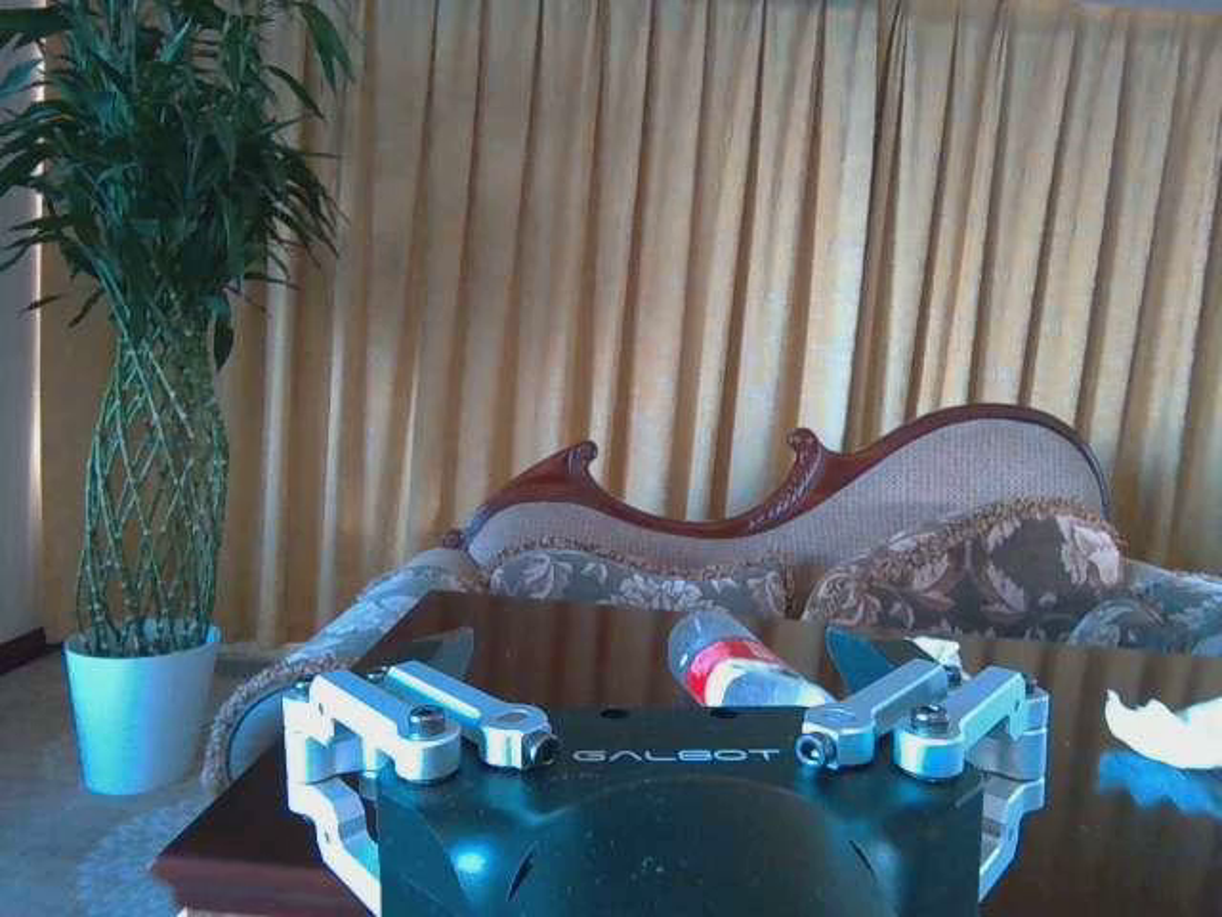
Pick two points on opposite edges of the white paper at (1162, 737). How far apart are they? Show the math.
Actual span: about 3.9 cm
Opposite edges: (1161, 762), (1164, 703)
Span in pixels = sqrt((1164 - 1161)^2 + (762 - 703)^2) = 59 px
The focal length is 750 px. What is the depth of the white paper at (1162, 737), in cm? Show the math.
Distance = focal length * actual span / span in pixels = 750 * 3.9 / 59 = 49.6 cm
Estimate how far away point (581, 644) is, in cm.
64.6
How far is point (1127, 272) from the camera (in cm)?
243.4
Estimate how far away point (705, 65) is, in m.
2.363
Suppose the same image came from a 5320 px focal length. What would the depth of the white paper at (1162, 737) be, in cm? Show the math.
Distance = focal length * actual span / span in pixels = 5320 * 3.9 / 59 = 351.7 cm
